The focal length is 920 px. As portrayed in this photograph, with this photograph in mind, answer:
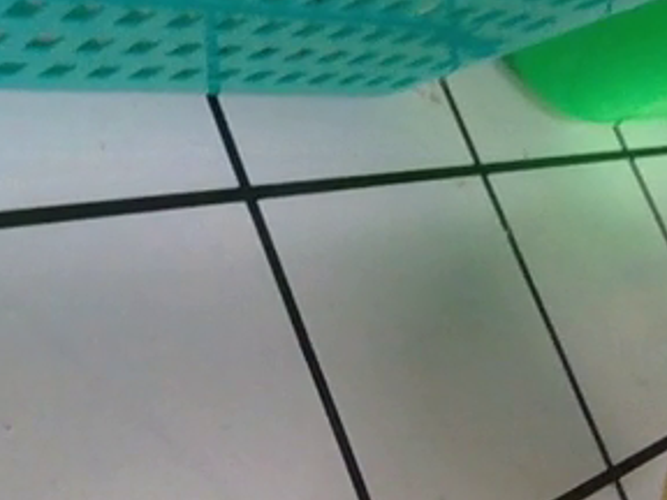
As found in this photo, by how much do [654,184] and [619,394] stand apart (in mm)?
111

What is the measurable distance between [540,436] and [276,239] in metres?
0.10

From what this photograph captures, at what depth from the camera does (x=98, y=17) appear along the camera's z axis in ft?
0.49

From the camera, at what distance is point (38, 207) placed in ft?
0.60

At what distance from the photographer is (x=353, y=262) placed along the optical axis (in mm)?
240

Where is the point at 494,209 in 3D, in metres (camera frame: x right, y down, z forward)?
(0.049, -0.012, 0.294)

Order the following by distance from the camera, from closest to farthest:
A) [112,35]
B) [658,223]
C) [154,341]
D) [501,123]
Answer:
1. [112,35]
2. [154,341]
3. [501,123]
4. [658,223]

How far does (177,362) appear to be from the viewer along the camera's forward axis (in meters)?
0.19

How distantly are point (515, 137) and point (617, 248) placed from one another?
56mm

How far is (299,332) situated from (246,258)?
22 mm

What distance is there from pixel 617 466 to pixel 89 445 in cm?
17.6

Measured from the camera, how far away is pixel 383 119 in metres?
0.27

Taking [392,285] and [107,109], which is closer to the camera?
[107,109]

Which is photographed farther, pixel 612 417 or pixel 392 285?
pixel 612 417

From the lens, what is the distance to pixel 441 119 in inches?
11.58

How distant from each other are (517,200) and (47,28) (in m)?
0.19

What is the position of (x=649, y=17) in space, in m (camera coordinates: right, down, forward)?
(0.093, -0.069, 0.290)

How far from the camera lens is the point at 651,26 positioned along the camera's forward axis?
0.29 m

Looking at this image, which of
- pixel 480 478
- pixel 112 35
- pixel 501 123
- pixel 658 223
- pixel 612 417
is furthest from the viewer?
pixel 658 223

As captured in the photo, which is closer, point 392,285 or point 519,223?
point 392,285

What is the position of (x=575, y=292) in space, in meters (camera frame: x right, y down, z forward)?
(0.077, 0.014, 0.306)

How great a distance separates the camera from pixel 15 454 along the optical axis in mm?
158

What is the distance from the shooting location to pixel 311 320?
0.22 m
